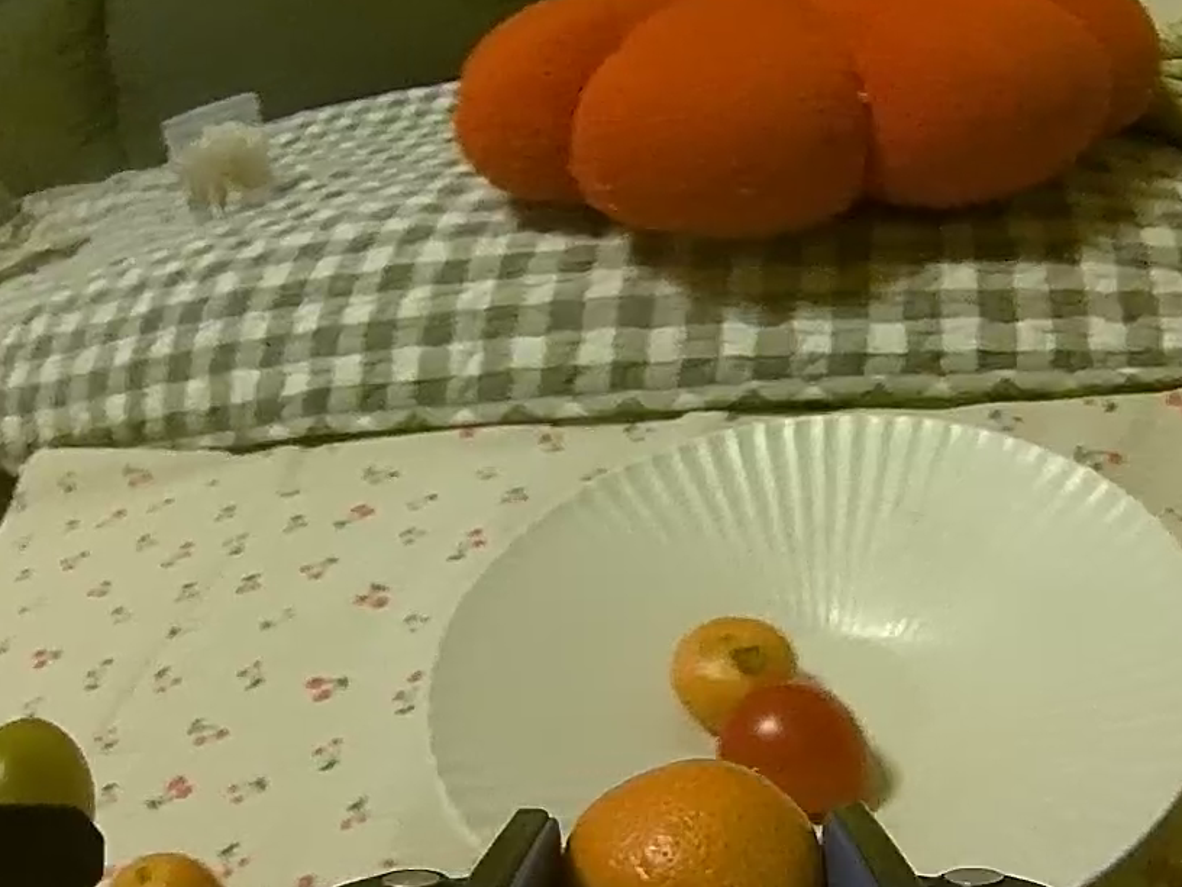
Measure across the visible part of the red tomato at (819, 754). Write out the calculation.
Physical size ≈ 3.9 cm
Edge pixels: (740, 702), (867, 786)
Size in the image = √((867 − 740)² + (786 − 702)²) = 152 px
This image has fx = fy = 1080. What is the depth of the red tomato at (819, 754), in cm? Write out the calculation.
Distance from the camera = focal length × physical size / size in the image = 1080 × 3.9 / 152 = 27.7 cm
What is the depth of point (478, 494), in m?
0.44
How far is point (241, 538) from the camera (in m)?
0.45
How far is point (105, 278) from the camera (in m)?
0.58
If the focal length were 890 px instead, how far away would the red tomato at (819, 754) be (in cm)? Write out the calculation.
Distance from the camera = focal length × physical size / size in the image = 890 × 3.9 / 152 = 22.8 cm
